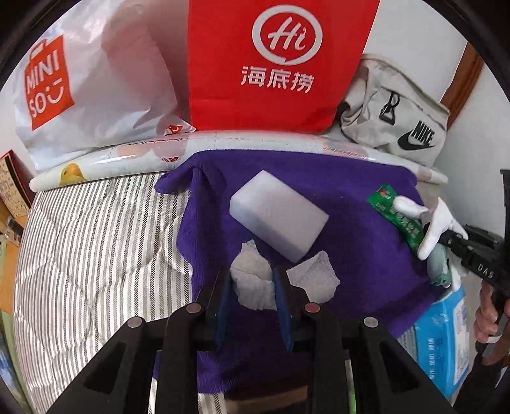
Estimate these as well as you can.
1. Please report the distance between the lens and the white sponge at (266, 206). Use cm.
~16.8 centimeters
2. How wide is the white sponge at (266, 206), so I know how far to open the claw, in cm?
~5.5 centimeters
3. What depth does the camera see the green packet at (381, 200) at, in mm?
~239 millimeters
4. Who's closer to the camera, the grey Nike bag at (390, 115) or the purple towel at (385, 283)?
The purple towel
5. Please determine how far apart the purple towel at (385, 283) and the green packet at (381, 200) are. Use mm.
~124 millimeters
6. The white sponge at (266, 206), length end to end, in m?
~0.079 meters
